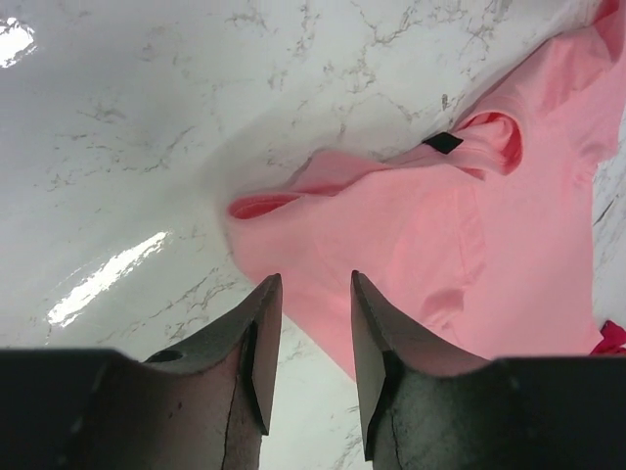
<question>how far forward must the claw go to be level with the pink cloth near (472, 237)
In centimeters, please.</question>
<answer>approximately 12.8 cm</answer>
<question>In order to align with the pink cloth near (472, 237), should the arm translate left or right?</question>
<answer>right</answer>
